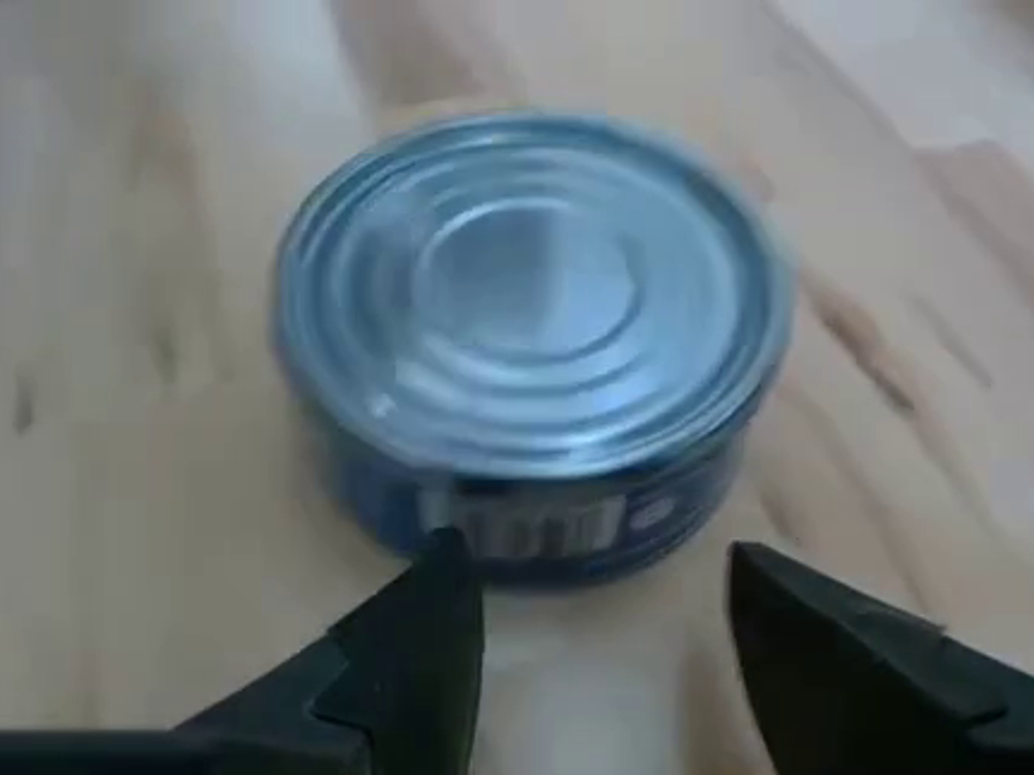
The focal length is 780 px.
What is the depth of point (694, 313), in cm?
11.6
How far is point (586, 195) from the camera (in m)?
0.13
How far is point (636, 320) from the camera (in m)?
0.12
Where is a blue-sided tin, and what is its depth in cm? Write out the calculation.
Position in the image: (533, 291)
Edge pixels: (276, 260), (747, 417)
Apparent size = √((747 − 276)² + (417 − 260)²) = 496 px
Real size ≈ 7.3 cm
Distance = focal length × real size ÷ apparent size = 780 × 7.3 ÷ 496 = 11.5 cm
